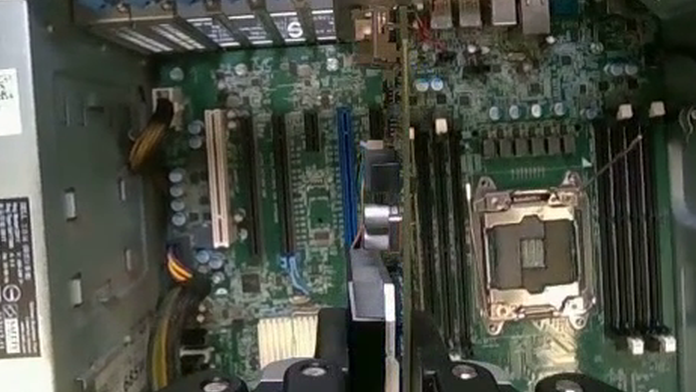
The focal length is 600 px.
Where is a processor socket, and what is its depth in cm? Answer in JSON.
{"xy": [529, 232], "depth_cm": 37.7}
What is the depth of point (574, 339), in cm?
38.1
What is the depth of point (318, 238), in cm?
38.0
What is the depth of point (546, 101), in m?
0.378
